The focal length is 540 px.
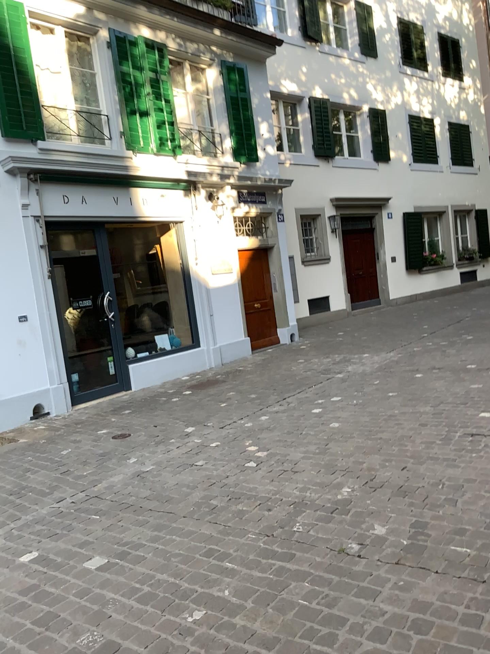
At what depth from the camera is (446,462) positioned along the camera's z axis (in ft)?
11.9

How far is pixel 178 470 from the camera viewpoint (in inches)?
172

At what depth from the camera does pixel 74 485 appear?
14.1 ft

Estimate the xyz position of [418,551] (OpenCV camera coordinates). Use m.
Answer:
(0.82, 1.09, 2.57)

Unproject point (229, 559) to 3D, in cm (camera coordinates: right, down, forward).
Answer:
(-7, 120, 274)

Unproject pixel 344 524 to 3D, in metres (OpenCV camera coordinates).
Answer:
(0.55, 1.11, 2.96)

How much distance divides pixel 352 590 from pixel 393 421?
2637 millimetres

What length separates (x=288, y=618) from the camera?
219 centimetres

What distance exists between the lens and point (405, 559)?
252 cm

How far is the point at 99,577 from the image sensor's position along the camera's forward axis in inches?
109

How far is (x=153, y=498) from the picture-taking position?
3.80m

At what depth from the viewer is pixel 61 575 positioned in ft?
9.39

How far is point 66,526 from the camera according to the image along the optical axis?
11.5 feet

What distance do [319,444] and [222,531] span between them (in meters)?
1.59

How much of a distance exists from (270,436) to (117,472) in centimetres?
138
